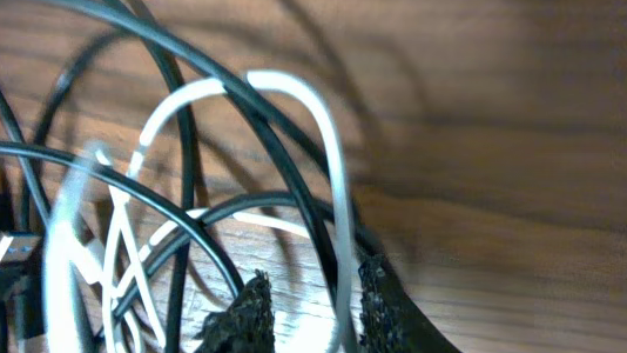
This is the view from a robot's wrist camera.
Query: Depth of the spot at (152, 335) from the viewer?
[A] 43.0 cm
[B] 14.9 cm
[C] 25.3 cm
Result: B
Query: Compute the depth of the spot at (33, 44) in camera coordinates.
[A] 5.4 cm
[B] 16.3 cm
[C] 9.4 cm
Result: B
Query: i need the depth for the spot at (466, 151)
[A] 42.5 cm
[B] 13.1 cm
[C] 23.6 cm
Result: B
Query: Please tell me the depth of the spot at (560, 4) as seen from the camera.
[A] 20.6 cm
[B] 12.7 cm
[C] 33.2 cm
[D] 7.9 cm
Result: B
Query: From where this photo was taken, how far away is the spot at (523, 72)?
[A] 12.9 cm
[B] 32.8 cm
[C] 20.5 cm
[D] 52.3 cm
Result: A
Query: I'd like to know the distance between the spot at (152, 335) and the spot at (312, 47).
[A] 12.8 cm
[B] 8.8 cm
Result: A
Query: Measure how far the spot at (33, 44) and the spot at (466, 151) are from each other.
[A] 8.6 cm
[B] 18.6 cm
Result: B
